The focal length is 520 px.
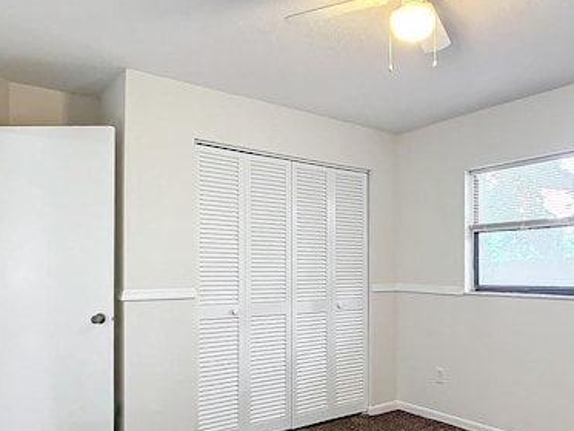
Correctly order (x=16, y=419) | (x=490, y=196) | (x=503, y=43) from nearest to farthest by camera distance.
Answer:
(x=503, y=43) < (x=16, y=419) < (x=490, y=196)

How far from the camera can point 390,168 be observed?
4.47 m

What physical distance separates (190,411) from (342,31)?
2.44m

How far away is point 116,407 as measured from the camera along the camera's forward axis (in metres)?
3.25

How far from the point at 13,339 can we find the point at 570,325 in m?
3.36

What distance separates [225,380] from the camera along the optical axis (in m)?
3.57

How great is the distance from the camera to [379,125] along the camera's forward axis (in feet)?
14.0

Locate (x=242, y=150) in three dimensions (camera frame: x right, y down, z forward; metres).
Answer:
(-0.29, -0.44, 3.78)

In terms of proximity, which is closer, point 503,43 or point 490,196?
point 503,43

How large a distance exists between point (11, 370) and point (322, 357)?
2045mm

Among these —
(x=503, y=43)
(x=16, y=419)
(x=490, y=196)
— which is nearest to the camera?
(x=503, y=43)

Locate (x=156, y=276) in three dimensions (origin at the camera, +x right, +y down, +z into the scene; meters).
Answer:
(-0.79, 0.39, 3.33)

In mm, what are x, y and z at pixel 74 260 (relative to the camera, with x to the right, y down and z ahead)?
(-1215, 282, 3220)

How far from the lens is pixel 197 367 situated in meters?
3.44

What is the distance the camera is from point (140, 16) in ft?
8.68

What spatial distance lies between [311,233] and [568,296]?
1920mm

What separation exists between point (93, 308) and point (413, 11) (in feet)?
7.87

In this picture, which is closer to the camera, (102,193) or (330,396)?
(102,193)

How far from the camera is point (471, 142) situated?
12.5 feet

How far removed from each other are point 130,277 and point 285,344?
1.24 m

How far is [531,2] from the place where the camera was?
2237 mm

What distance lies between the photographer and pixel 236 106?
12.2 ft

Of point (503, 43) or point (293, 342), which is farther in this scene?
point (293, 342)
